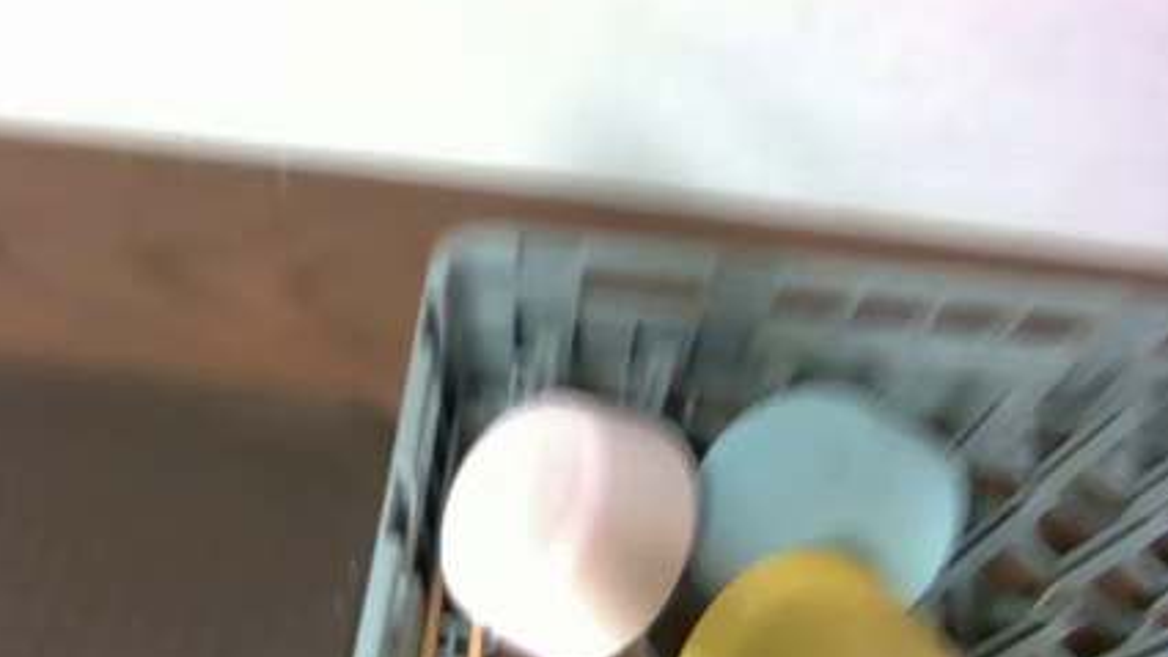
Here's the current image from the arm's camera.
Say right or left: which way should the large brown serving tray at (39, 600) move to be centred horizontally in this photo? Right
Is the 20 cm opening of the gripper wide enough for the white bowl at (570, 531)? Reply YES or NO. YES
Horizontal position check: is the large brown serving tray at (39, 600) right or left of the grey rack at (452, 298) in the image? Left
Which way across the photo must the white bowl at (570, 531) be dragged so that it reaches the large brown serving tray at (39, 600)? Answer right or left. Left
To get the white bowl at (570, 531) onto the grey rack at (452, 298), is the required image direction down or up? Up
relative to the large brown serving tray at (39, 600), is the grey rack at (452, 298) down or up in the photo Up
